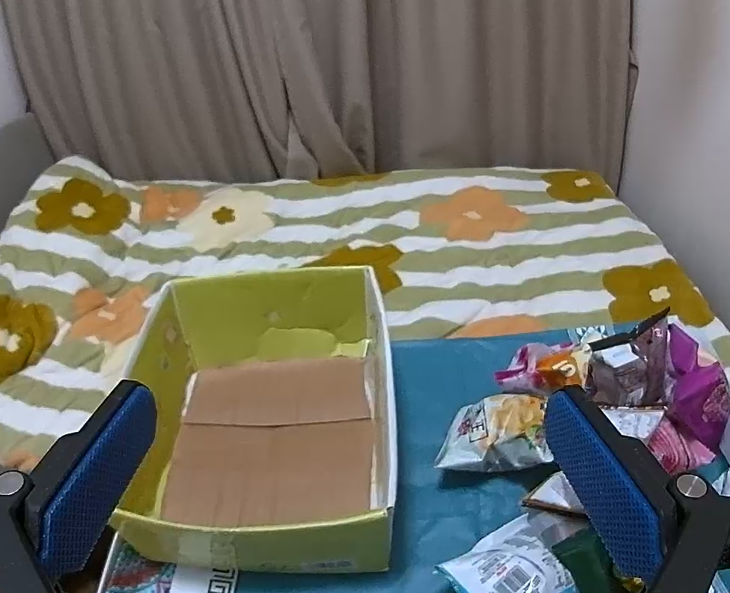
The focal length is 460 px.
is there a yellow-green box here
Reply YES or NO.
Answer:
YES
